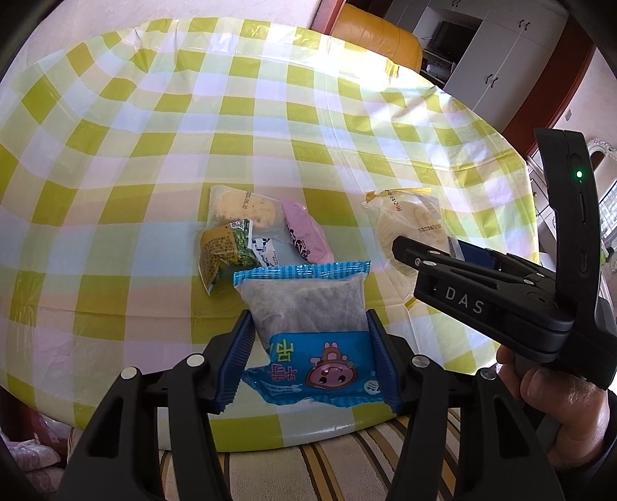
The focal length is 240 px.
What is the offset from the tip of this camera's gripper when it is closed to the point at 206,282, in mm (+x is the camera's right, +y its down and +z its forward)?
(-76, -15, 33)

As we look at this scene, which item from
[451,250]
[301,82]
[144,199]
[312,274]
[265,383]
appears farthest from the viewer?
[301,82]

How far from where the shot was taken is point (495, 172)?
35.6cm

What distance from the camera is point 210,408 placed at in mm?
58

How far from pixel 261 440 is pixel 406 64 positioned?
169.0 cm

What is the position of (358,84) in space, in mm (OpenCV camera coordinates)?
(110, -387, 427)

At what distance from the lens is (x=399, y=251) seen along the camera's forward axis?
166 mm

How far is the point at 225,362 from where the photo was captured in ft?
0.24

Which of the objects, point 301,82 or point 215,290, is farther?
point 301,82

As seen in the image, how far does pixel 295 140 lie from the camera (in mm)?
324

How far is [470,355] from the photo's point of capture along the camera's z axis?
0.21 m

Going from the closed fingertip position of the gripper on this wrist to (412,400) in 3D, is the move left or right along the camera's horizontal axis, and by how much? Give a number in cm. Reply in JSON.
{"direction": "right", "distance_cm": 3.2}

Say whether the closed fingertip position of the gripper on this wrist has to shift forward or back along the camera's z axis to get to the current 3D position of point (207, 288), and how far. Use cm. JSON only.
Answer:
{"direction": "forward", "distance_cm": 3.4}

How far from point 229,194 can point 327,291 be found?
14.1cm

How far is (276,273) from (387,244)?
0.09 metres

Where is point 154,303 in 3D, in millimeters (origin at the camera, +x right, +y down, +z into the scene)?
(-120, 37, 154)

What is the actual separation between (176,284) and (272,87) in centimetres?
38.6

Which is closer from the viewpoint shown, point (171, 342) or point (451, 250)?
point (171, 342)

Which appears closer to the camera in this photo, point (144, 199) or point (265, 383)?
point (265, 383)

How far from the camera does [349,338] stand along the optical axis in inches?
3.87

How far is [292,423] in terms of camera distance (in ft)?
0.46

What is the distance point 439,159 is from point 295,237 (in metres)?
0.39

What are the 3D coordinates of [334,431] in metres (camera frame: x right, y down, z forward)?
(0.019, 0.133, 0.144)

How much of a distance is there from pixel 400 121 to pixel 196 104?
40.5 cm

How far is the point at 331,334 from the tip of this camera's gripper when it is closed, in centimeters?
3.4

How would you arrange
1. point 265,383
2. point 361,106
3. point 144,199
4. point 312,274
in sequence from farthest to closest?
point 361,106 > point 144,199 > point 312,274 > point 265,383

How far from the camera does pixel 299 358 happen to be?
90 mm
